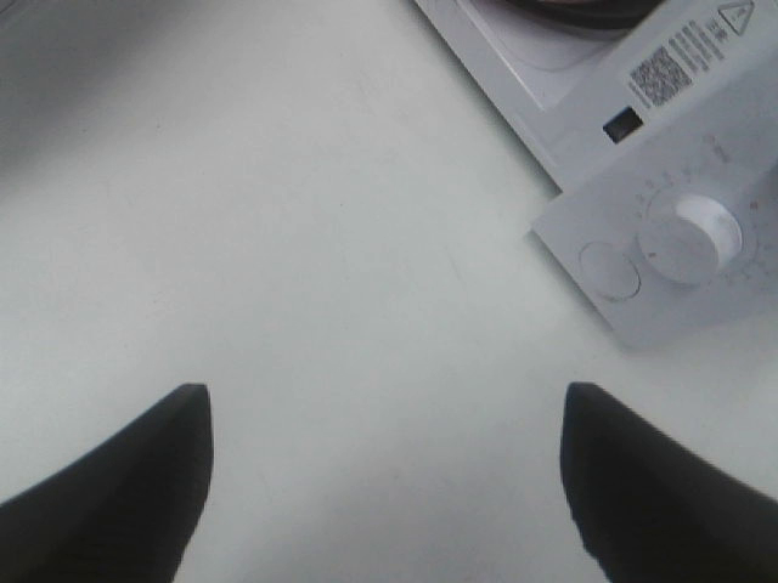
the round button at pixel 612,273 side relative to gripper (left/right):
Right.
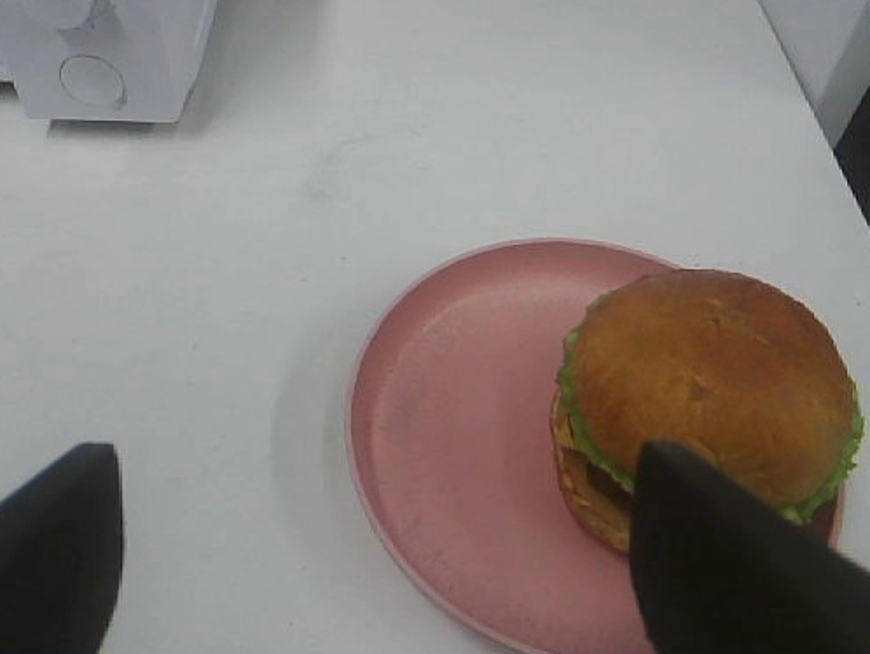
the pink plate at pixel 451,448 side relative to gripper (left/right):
Right.
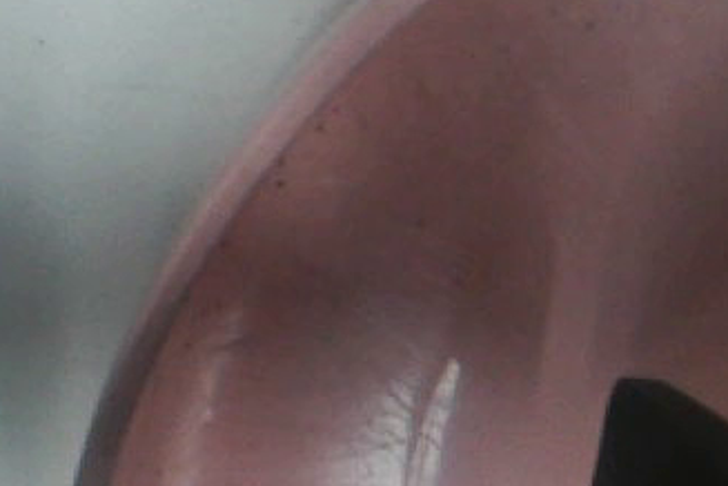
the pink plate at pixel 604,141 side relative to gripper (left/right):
Right.
